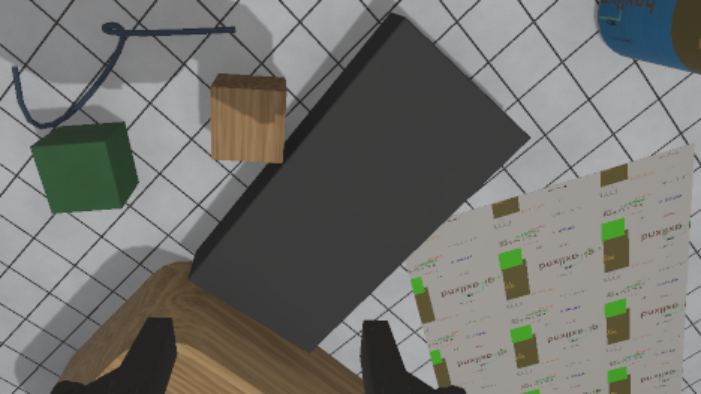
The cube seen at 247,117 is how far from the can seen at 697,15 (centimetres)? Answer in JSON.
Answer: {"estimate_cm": 21.8}
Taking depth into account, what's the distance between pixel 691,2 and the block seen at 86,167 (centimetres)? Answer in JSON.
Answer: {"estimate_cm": 31.5}
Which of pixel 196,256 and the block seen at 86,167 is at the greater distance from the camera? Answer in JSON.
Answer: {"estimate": "pixel 196,256"}
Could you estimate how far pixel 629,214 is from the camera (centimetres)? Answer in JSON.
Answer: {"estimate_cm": 38.2}
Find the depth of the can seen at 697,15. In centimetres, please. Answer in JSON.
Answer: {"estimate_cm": 24.4}
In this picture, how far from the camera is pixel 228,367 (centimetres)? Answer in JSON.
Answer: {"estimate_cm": 28.4}
